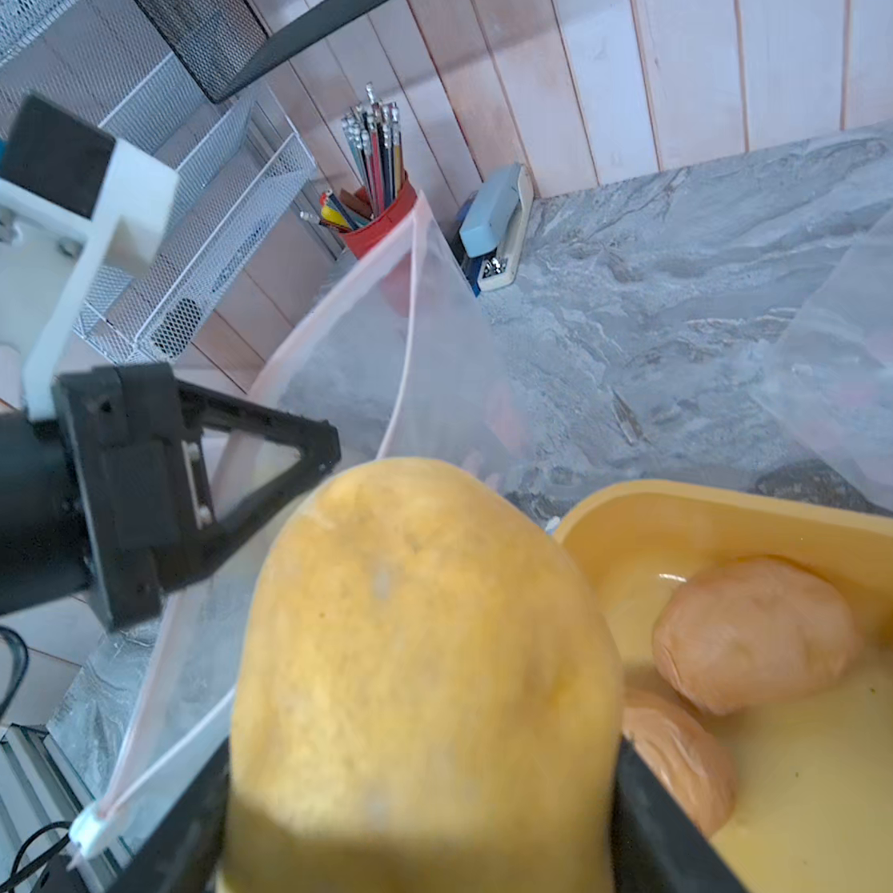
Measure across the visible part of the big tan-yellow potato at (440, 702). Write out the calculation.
Actual size ≈ 5.7 cm
Edge pixels: (236, 698), (622, 707)
Size in the image = √((622 - 236)² + (707 - 698)²) = 386 px
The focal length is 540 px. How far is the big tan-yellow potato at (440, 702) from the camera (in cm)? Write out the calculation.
Depth = focal length · actual size / size in the image = 540 · 5.7 / 386 = 8.0 cm
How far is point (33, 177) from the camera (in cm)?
15.7
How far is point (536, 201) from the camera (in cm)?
63.9
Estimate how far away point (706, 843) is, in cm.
6.7
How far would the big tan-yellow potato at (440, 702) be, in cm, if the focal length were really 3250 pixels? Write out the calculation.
Depth = focal length · actual size / size in the image = 3250 · 5.7 / 386 = 48.0 cm
